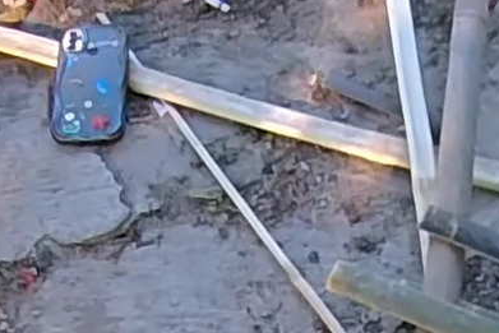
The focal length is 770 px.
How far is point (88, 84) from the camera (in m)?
0.87
